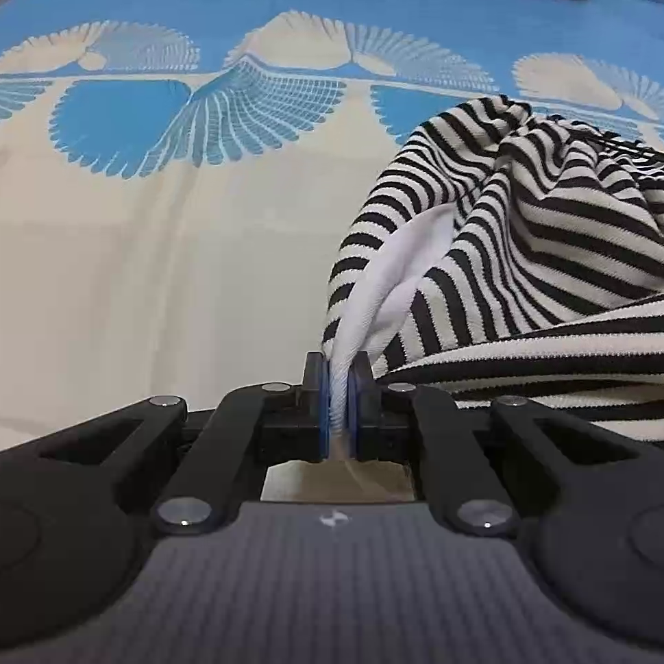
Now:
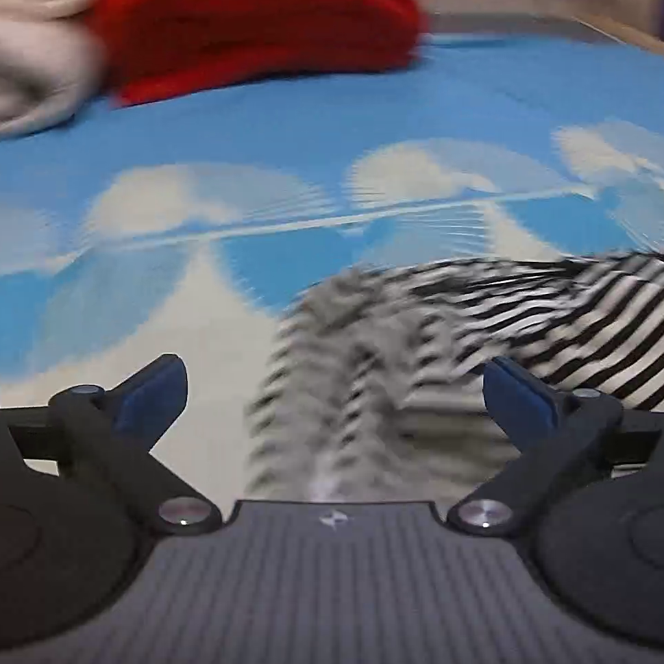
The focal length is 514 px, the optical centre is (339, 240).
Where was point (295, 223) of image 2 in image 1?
[458, 90]
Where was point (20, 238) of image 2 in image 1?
[163, 54]
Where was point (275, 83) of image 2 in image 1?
out of view
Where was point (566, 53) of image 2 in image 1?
out of view
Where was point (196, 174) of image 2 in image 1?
[358, 31]
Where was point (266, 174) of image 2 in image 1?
[430, 45]
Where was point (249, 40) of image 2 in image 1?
out of view
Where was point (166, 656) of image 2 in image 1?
on the gripper
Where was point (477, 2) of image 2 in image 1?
out of view
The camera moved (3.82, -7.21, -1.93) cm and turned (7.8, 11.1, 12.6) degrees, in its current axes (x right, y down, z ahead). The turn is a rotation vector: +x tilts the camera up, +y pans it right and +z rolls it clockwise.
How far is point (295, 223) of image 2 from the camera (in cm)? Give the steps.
In image 1: (458, 90)
Lens distortion: too large to triangulate
Depth ≈ 51.2 cm
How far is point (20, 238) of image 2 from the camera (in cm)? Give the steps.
In image 1: (163, 54)
Lens distortion: too large to triangulate
Depth ≈ 47.9 cm
